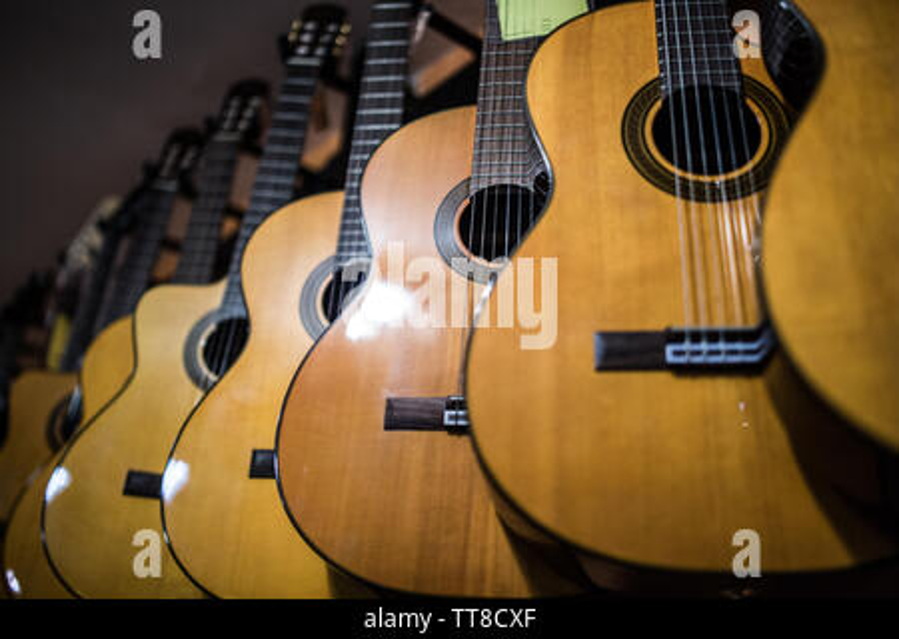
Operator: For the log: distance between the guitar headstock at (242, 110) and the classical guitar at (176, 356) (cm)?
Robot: I'd say 71.6 cm.
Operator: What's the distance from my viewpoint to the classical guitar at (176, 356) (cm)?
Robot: About 101.7 cm.
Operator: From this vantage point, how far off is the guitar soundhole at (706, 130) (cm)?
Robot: Approximately 66.4 cm.
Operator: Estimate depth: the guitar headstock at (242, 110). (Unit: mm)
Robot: Around 1527 mm.
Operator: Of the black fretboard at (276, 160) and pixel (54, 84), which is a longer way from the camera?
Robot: Pixel (54, 84) is further away.
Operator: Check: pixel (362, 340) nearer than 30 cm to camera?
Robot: No.
